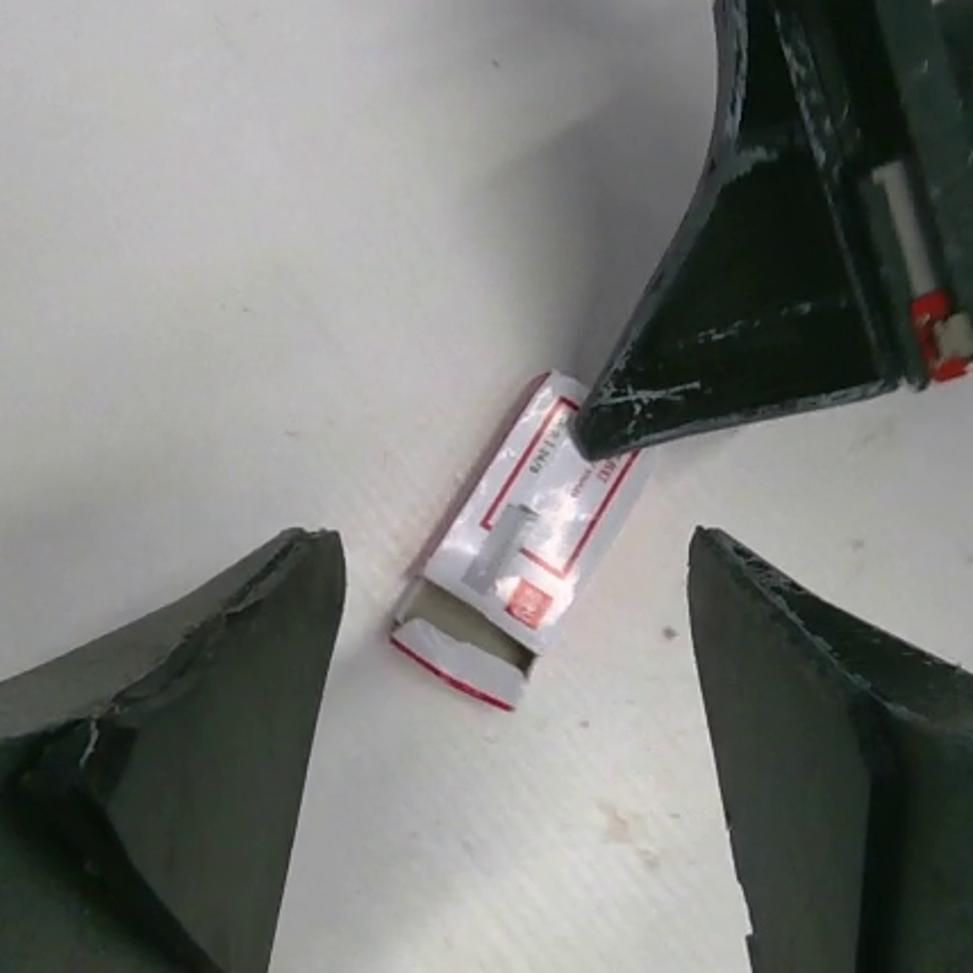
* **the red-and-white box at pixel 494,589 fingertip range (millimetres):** 88
